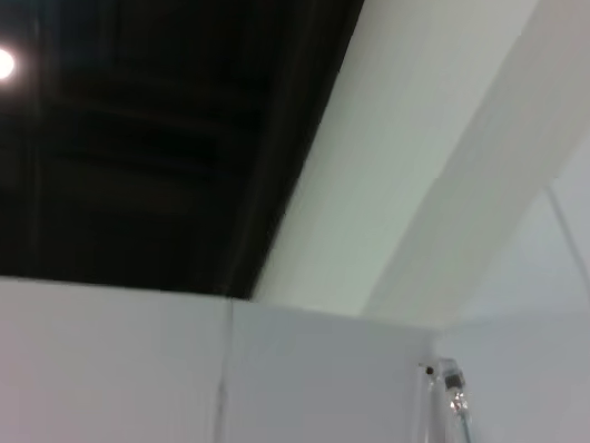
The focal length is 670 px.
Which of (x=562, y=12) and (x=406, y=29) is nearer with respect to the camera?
(x=562, y=12)

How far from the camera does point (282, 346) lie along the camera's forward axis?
1.051 meters

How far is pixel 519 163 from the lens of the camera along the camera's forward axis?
1420 millimetres

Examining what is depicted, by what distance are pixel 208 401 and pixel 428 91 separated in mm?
1302

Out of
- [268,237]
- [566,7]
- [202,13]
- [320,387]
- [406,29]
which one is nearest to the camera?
[320,387]

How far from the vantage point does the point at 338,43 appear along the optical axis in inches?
125.36

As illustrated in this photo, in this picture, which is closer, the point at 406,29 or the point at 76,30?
the point at 406,29

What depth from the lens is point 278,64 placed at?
11.758 ft

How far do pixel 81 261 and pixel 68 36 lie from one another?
2003mm

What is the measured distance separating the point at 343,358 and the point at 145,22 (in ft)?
9.212

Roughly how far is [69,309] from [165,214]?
3.640m

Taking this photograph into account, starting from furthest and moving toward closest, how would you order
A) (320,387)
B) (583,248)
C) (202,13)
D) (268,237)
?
(268,237)
(202,13)
(320,387)
(583,248)

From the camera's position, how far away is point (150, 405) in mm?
951

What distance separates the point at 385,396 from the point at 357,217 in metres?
1.447

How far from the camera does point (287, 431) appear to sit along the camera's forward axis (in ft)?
3.201

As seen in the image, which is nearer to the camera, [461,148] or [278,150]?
[461,148]

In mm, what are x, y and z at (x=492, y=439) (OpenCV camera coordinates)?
(266, 293, 902)

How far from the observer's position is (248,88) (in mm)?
3773

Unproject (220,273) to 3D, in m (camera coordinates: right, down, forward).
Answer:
(-0.552, 0.387, 5.032)

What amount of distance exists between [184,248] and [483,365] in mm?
4093

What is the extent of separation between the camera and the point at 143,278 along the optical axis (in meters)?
5.223

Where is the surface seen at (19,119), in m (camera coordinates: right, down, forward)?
(-1.584, -0.586, 3.965)

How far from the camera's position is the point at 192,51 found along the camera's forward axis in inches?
140.82
